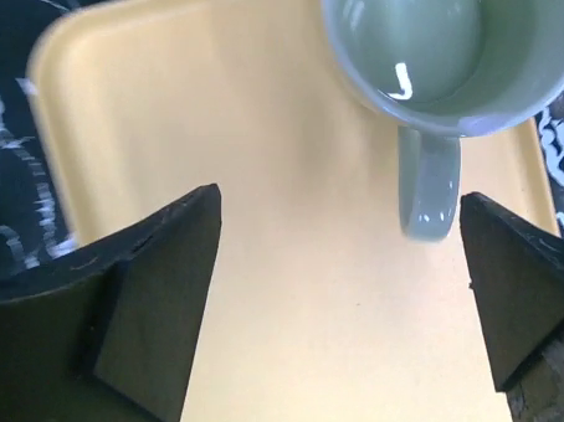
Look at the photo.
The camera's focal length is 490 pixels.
Query: Would the mug at x=460, y=0 remain out ahead of the end effector after it moves 49 mm forward? (yes/no)
Result: Yes.
Query: Please check if the fingers are aligned to the mug at x=460, y=0 within 30 mm. (yes/no)
Result: No.
